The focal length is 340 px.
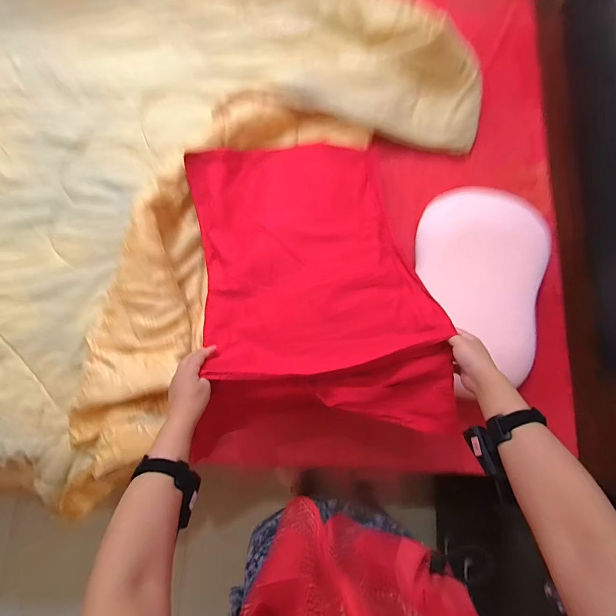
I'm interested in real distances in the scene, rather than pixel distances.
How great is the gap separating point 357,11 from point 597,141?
77.0cm

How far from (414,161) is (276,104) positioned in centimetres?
40.6

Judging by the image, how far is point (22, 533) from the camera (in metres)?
1.197

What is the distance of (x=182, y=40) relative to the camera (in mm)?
1023

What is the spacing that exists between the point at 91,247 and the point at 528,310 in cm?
116.7

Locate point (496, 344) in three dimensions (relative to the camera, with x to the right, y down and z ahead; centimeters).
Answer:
(45.3, 8.8, 82.0)

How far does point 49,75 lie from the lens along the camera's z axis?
3.237 feet

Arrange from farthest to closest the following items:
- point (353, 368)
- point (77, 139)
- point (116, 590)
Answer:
point (77, 139), point (353, 368), point (116, 590)

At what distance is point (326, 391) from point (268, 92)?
791 mm

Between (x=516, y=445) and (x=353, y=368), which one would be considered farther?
(x=353, y=368)

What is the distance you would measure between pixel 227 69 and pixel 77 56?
1.414 ft

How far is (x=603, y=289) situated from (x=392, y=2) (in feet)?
3.435

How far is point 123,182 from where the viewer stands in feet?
3.150

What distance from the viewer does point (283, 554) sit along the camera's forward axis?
0.502 metres

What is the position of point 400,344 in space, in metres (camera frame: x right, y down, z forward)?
(0.164, 0.065, 0.607)

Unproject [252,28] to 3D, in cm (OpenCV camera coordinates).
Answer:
(-17.0, -85.8, 104.5)

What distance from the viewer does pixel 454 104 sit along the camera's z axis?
93.8 cm

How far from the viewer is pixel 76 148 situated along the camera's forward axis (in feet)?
3.183

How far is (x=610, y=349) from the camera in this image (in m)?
0.788

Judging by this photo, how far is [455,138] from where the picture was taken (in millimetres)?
948

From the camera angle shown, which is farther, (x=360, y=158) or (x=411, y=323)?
(x=360, y=158)

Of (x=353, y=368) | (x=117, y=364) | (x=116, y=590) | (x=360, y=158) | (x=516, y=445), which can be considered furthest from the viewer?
(x=360, y=158)

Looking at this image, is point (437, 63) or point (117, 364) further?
point (437, 63)
